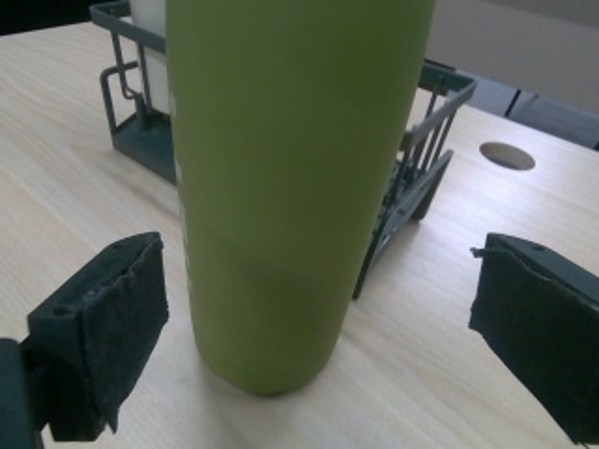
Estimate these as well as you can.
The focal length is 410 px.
**From where the camera sits, does the point at 540,58 lie nearer than the point at 399,333? Return a boolean.**
False

**Compare the depth of the point at 253,341 and the point at 506,28; which is closer to the camera?**
point at 253,341

**How much distance separates the camera from the point at 573,42 in cm? A rough figure will do. Digits only.**
134

**Depth estimate for the point at 467,148, please. In cm, please. A rough figure will do. Digits only.**
39

**Depth reading at the point at 165,128 in cm? A rough figure will do. Digits only.**
31

